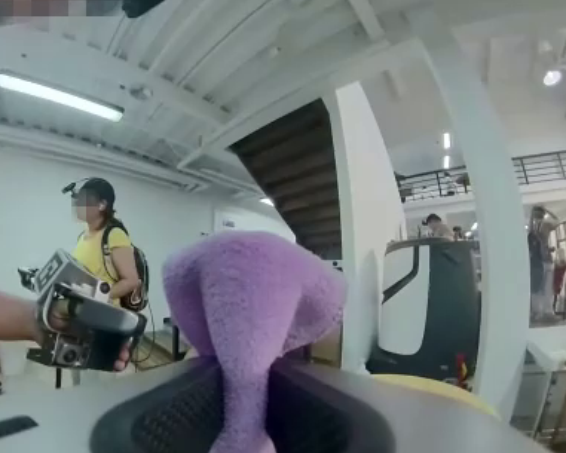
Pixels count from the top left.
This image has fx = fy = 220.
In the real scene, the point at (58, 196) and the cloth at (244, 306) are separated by 326 cm, point to point.
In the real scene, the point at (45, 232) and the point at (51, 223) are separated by 13 cm, point to point.
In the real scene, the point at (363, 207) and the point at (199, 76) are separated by 173 cm, point to point.
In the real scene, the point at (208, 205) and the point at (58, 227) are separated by 223 cm, point to point.
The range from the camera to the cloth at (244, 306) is 9 cm.
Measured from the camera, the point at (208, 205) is 361 cm away.
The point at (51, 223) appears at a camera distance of 183 cm.
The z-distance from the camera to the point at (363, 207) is 175 cm.
